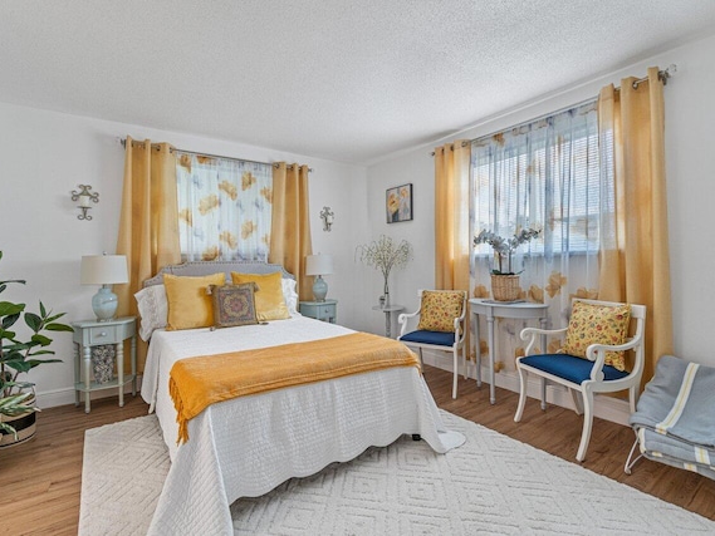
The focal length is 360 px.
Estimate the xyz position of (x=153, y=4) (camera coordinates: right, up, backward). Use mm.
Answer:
(-1094, 1416, -1919)

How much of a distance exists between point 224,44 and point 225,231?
218cm

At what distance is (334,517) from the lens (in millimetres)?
1773

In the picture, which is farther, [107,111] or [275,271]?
[275,271]

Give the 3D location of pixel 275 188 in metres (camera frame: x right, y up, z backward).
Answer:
(-1.01, 0.97, -4.42)

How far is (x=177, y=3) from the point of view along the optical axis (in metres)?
1.91

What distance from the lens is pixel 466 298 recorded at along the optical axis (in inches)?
145

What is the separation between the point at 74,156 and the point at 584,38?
4256mm

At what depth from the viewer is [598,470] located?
86.4 inches

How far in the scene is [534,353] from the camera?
10.1ft

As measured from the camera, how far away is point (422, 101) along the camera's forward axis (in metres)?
3.18

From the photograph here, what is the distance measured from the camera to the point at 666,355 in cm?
246

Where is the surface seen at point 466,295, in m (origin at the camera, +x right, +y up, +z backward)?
(1.12, -0.28, -3.70)

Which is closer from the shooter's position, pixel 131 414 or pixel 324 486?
pixel 324 486

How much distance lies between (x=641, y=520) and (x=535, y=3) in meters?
2.70

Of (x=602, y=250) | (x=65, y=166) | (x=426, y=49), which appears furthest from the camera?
(x=65, y=166)

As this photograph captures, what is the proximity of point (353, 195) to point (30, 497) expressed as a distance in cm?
438

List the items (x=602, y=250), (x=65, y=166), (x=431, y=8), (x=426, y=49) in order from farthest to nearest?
1. (x=65, y=166)
2. (x=602, y=250)
3. (x=426, y=49)
4. (x=431, y=8)

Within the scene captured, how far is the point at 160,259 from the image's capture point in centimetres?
362

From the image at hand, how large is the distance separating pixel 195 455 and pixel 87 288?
256 cm

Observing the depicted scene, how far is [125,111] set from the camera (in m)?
3.26

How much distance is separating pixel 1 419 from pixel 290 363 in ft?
6.95

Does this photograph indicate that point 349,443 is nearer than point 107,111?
Yes
